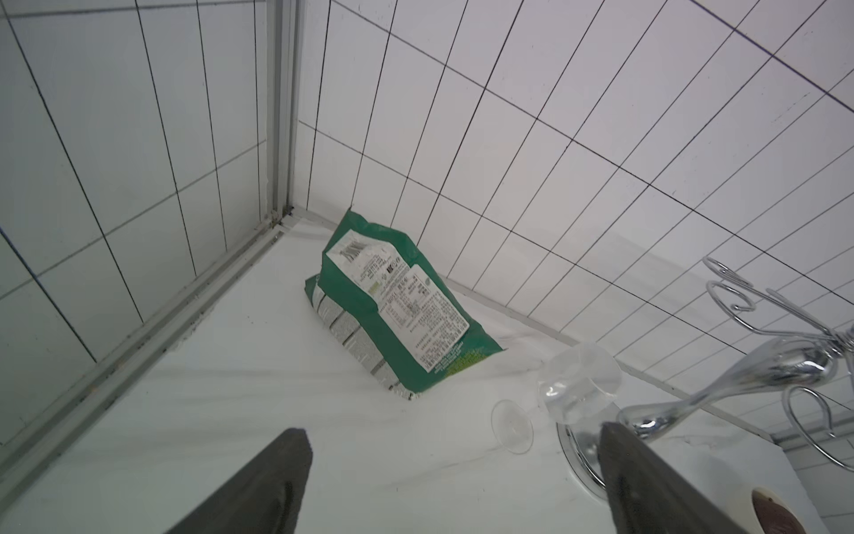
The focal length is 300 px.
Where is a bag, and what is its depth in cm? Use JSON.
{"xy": [387, 306], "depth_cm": 34.7}
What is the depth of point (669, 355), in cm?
59.2
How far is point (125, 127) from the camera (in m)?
0.261
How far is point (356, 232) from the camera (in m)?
0.333
